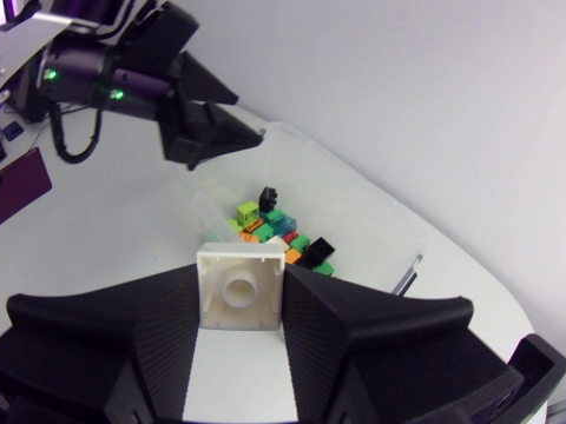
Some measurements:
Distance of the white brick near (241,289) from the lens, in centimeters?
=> 9.4 cm
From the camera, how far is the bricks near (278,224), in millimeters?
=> 445 mm
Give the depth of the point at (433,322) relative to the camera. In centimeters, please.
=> 4.3 cm
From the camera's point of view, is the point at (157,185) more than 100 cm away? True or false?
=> false
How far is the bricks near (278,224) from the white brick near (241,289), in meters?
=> 0.351 m
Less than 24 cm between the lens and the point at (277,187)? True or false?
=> false
